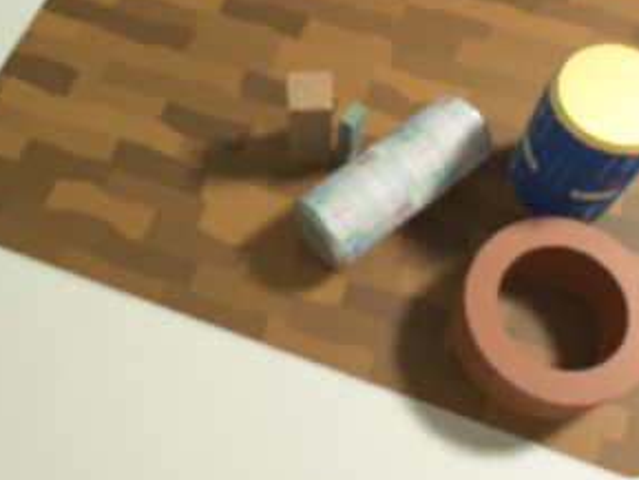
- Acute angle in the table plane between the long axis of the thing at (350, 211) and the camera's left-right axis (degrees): 39
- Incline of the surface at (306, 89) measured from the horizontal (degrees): 0
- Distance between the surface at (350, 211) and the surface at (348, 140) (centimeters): 6
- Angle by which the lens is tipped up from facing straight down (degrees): 22
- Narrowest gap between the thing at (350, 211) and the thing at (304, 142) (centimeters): 2
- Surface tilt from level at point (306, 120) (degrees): 89
